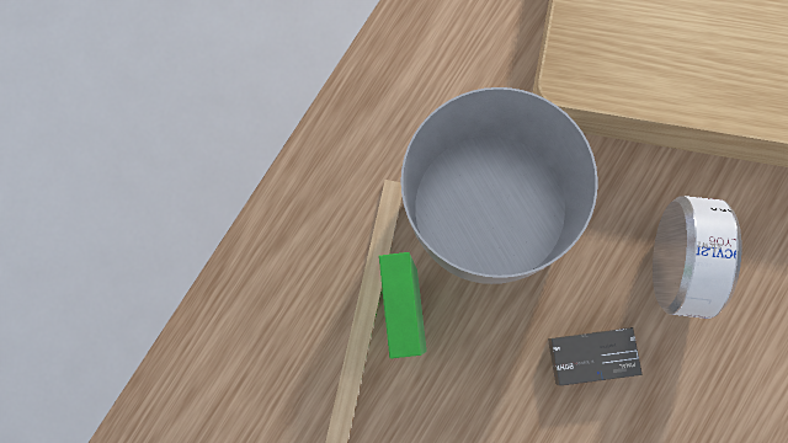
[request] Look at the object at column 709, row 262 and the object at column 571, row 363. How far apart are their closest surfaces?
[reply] Around 2.5 cm
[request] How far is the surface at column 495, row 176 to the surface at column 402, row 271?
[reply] Around 15.9 cm
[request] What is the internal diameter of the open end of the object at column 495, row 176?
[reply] Around 12.6 cm
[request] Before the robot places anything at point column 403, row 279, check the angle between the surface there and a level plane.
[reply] Around 0 deg
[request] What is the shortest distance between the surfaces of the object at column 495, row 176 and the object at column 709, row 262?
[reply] Around 6.4 cm
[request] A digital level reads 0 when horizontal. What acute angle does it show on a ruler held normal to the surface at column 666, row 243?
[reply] Around 0 deg
